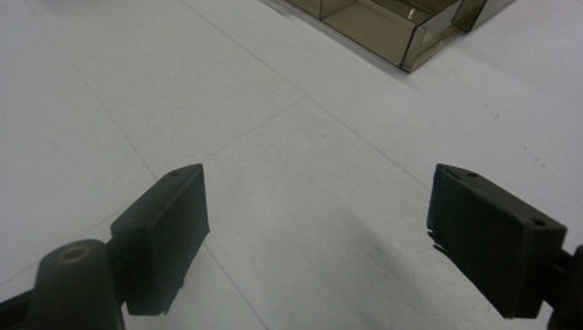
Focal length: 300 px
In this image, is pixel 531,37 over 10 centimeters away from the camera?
Yep.
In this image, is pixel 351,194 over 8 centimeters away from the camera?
Yep.
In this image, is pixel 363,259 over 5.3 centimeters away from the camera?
Yep.
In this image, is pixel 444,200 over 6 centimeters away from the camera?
Yep.
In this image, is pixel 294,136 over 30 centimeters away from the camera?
Nope.
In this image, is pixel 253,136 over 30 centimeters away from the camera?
Nope.
